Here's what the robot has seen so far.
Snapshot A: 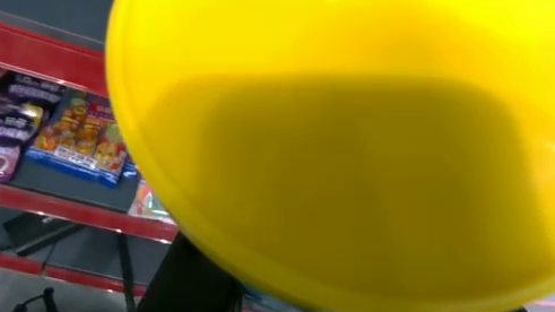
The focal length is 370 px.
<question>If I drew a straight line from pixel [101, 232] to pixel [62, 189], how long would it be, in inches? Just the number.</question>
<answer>16.0</answer>
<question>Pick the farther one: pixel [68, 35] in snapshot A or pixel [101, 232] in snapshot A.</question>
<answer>pixel [101, 232] in snapshot A</answer>
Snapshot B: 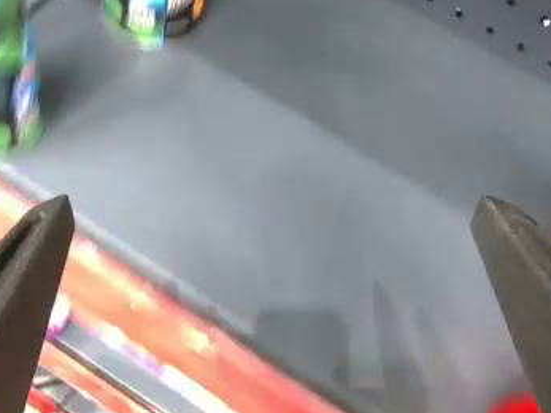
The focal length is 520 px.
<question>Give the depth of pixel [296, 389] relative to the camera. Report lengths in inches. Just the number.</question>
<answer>9.7</answer>
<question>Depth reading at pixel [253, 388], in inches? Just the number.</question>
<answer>9.8</answer>
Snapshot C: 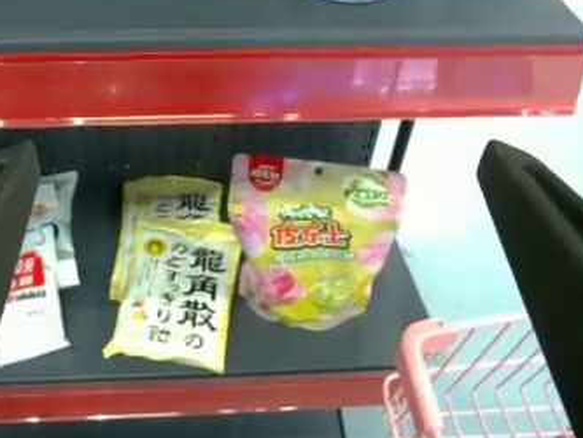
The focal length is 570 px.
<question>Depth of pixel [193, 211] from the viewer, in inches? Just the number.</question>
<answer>29.7</answer>
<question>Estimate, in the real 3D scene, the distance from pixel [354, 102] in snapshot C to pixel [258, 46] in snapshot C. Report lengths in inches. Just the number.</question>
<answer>2.7</answer>
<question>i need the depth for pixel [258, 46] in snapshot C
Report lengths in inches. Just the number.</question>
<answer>12.8</answer>
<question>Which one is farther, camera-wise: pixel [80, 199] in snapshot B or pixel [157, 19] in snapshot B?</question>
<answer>pixel [157, 19] in snapshot B</answer>
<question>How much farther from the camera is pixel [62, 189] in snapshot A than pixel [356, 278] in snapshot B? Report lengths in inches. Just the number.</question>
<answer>15.6</answer>
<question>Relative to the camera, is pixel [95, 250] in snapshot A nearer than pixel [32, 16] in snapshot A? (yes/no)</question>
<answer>No</answer>
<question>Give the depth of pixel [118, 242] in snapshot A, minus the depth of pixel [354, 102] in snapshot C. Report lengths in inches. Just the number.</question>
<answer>27.0</answer>
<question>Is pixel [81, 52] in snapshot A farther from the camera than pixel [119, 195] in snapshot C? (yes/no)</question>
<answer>No</answer>
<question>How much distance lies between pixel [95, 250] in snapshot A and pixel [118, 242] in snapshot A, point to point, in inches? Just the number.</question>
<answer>2.4</answer>
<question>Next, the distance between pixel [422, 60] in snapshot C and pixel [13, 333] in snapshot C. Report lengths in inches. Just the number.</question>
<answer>20.6</answer>
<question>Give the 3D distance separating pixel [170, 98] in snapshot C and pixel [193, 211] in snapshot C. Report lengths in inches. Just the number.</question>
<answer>17.1</answer>
